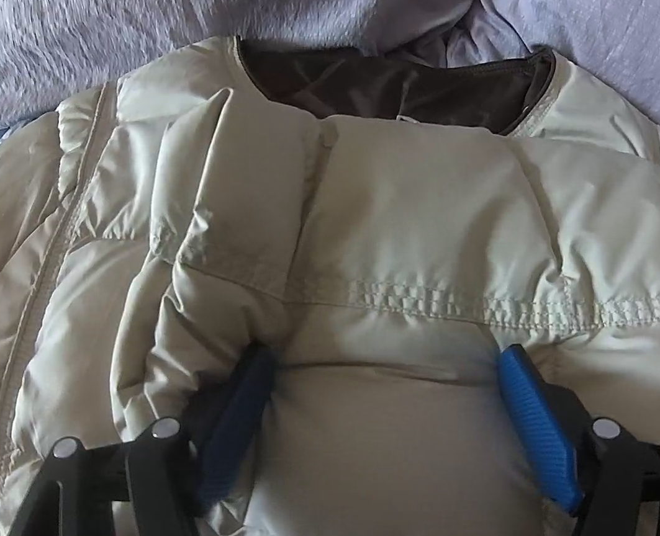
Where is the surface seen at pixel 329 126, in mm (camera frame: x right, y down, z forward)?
(-1, -55, 142)

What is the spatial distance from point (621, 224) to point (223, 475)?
142 mm

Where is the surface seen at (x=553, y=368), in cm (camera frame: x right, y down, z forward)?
(6.8, 3.2, 10.0)

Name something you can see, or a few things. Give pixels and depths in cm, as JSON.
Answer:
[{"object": "puffy cream quilted jacket", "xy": [450, 227], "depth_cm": 11.2}]

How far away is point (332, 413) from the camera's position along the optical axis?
98 mm

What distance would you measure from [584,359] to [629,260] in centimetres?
3.8

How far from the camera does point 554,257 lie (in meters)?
0.107

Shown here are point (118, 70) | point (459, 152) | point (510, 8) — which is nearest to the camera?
point (459, 152)

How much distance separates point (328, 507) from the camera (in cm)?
7.9

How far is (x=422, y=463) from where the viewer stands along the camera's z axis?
8.5 centimetres

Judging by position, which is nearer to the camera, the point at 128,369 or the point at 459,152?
the point at 128,369

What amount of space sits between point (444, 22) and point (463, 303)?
0.211m

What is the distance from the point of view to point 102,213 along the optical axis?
145 mm

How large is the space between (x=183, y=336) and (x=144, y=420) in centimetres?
2.5

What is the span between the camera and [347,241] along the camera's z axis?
116 mm

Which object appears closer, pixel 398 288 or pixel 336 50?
pixel 398 288

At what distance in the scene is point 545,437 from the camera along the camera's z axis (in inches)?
2.80

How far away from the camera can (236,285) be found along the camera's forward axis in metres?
0.103
